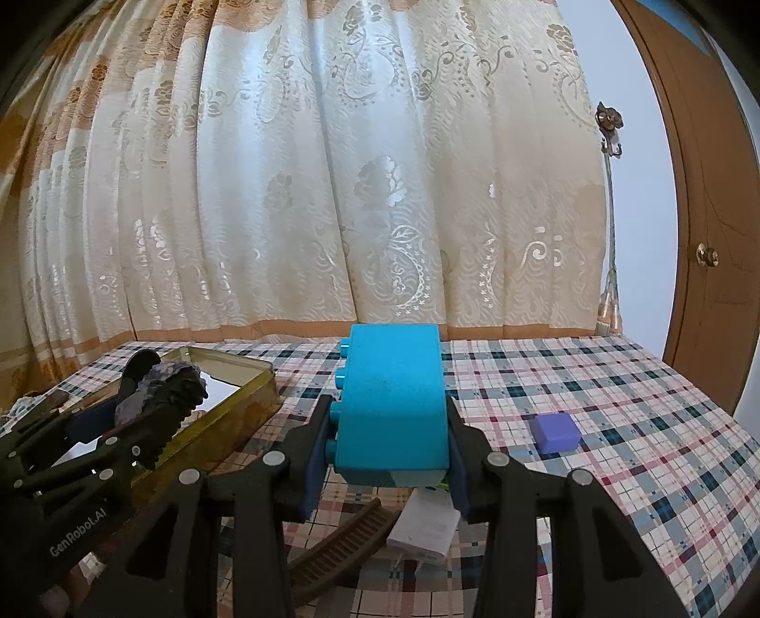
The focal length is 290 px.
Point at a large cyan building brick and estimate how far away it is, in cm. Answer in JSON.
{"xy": [392, 404], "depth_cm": 10.2}
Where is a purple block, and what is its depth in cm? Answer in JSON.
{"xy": [556, 430], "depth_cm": 21.9}
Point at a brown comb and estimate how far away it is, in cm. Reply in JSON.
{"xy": [342, 542], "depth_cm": 14.3}
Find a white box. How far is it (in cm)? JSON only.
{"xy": [423, 526], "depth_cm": 14.8}
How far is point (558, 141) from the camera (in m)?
0.334
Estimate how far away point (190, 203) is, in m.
0.427
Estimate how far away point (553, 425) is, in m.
0.227
